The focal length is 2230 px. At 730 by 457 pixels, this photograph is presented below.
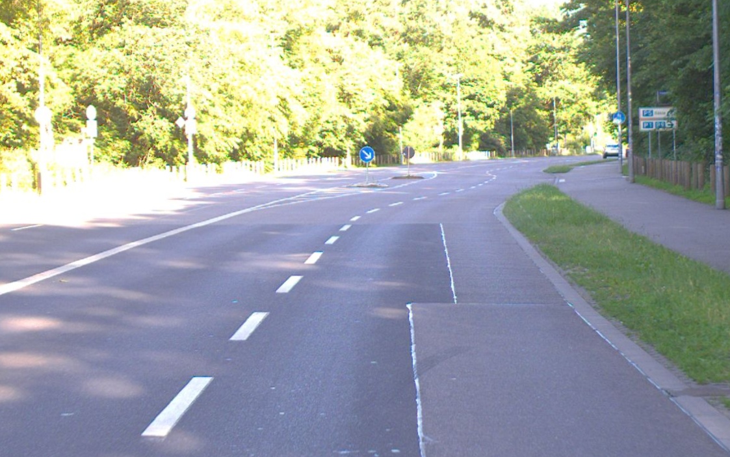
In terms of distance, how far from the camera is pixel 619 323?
793 inches

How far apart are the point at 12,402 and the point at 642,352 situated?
5514mm

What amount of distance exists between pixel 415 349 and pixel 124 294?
6.94 m

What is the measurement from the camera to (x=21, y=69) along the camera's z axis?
2928 inches

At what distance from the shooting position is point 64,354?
55.5 feet

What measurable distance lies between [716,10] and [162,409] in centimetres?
4434

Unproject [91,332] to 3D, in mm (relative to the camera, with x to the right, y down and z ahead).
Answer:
(-2327, 874, 18979)

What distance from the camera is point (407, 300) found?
22.8m

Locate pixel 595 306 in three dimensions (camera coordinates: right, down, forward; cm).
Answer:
(231, 78, 2229)

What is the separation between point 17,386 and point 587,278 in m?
13.3

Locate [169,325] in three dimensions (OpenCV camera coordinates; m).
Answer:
(-1.74, 0.85, 19.84)

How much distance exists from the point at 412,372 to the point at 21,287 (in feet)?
33.1

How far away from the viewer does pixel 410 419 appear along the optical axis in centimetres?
1288

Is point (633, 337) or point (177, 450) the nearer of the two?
point (177, 450)

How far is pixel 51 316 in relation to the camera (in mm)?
20725

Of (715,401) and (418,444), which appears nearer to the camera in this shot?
(418,444)

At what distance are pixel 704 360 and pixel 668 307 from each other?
4.96 metres

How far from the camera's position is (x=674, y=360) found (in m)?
16.7

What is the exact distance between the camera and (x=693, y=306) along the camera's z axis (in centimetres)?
2023

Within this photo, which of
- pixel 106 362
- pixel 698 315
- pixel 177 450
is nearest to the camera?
pixel 177 450

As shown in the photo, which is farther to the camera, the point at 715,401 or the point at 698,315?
the point at 698,315

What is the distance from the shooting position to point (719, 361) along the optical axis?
52.4ft

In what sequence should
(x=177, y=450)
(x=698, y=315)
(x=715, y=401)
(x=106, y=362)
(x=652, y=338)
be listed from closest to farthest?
(x=177, y=450), (x=715, y=401), (x=106, y=362), (x=652, y=338), (x=698, y=315)
